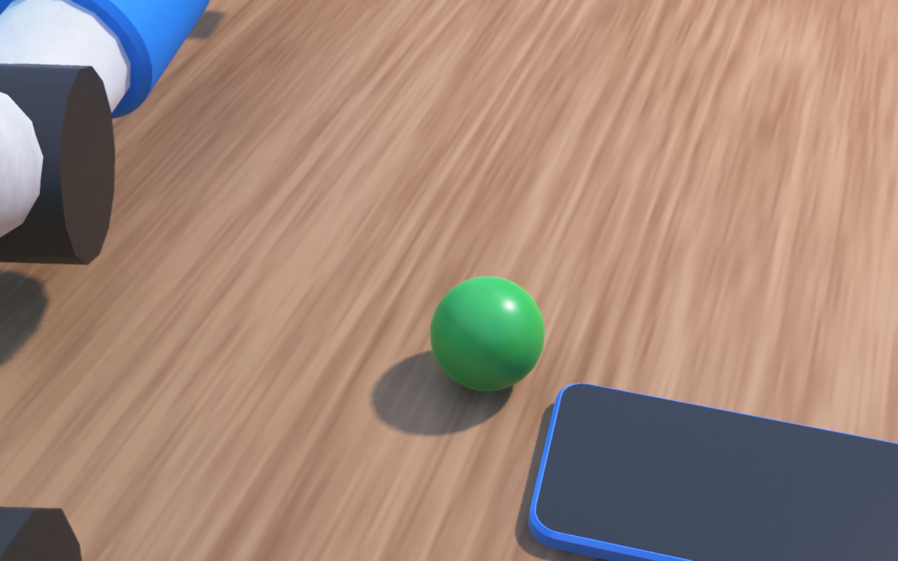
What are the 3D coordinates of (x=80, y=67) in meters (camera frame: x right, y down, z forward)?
(-0.133, -0.077, 0.433)

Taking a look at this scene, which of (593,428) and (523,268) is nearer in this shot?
(593,428)

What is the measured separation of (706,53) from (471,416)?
30.9 cm

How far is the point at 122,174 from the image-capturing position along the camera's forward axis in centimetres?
55.1

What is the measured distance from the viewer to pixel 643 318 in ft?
1.604

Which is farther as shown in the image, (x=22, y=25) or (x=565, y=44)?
(x=565, y=44)

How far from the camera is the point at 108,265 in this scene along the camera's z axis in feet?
1.644

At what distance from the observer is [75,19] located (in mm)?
464

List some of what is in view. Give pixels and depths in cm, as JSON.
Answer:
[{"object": "ball", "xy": [487, 333], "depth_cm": 42.5}]

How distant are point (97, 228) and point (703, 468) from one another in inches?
9.50

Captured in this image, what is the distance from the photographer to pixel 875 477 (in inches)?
16.42

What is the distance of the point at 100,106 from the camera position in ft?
1.493

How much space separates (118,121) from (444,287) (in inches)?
7.82

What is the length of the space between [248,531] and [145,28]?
21.0 cm

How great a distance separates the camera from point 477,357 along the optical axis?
0.427 m

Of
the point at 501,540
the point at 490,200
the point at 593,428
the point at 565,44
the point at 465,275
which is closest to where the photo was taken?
the point at 501,540

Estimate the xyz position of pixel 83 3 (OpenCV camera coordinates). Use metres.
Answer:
(-0.143, -0.108, 0.469)

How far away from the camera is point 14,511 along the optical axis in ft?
0.685
